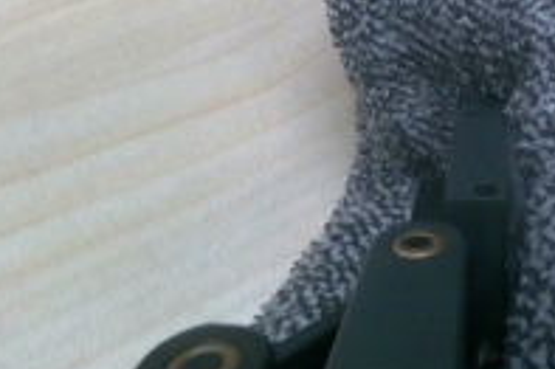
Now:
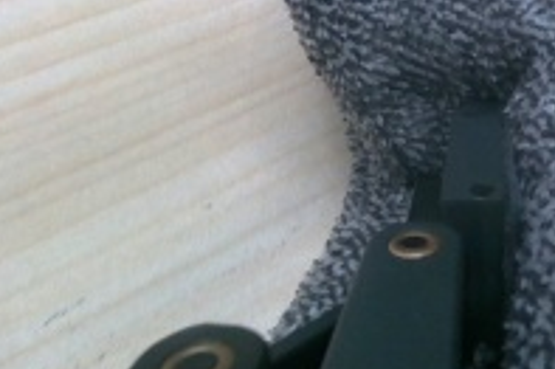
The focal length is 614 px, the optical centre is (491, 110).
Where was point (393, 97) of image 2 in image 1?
moved
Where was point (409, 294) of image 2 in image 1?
on the gripper
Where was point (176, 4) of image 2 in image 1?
[135, 148]
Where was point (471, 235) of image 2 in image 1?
on the gripper
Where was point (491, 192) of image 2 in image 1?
on the gripper
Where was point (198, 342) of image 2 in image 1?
on the gripper
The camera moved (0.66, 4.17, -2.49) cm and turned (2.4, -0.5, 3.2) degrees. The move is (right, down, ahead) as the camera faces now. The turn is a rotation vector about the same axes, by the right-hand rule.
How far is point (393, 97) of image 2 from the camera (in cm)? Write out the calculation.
Match in image 1: it moved, so can't triangulate
Estimated depth: about 9.3 cm
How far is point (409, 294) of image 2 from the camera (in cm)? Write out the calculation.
Match in image 1: it moves with the camera, so can't triangulate
Estimated depth: about 6.0 cm
